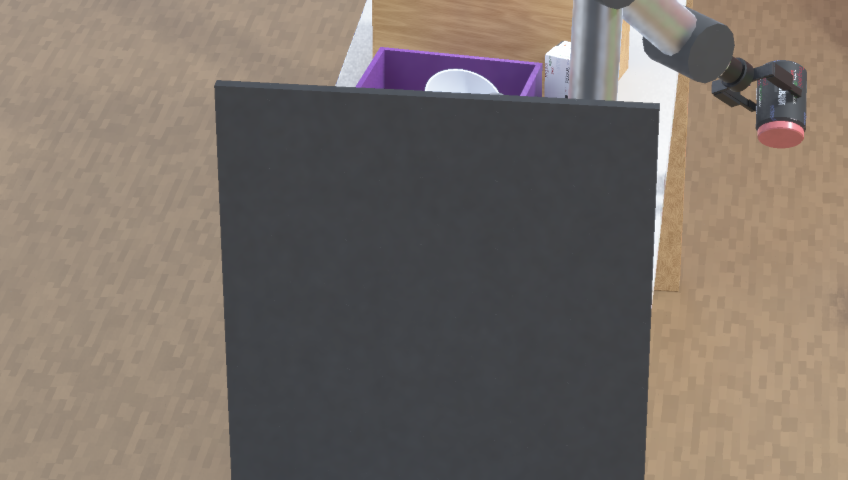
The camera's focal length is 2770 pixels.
- So how far away from us is the jar at (781, 109) in this picture? Measure in centimetres. Roughly is fine. Say it as you would aloud.
- four hundred seventy-five centimetres
- Report the point-to-point distance between pixel (847, 220) and the jar at (781, 109). Measure in centimetres. Roughly is fine. Say it as you would aloud.
- one hundred ninety-one centimetres
- Looking at this photo, is pixel (243, 181) or pixel (452, 45) farther from where the picture was taken?
- pixel (452, 45)
- Pixel (574, 66) or pixel (48, 415): which one is farther away from the camera?
- pixel (48, 415)
